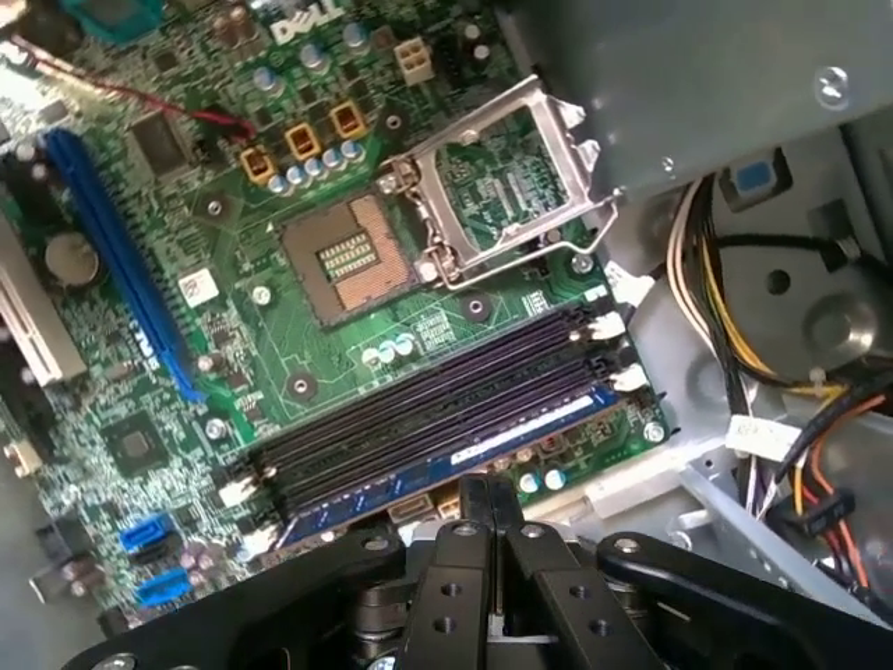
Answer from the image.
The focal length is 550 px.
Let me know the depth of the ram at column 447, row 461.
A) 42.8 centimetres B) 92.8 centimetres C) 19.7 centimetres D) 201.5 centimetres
C) 19.7 centimetres
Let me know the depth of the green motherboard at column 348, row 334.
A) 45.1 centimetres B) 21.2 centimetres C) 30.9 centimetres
B) 21.2 centimetres
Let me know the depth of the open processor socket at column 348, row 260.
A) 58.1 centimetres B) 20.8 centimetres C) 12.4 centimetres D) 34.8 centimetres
B) 20.8 centimetres
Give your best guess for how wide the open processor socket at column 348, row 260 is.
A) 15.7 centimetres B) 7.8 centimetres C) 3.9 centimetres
C) 3.9 centimetres
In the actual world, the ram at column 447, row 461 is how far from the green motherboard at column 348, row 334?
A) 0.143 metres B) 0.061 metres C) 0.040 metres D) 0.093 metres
B) 0.061 metres
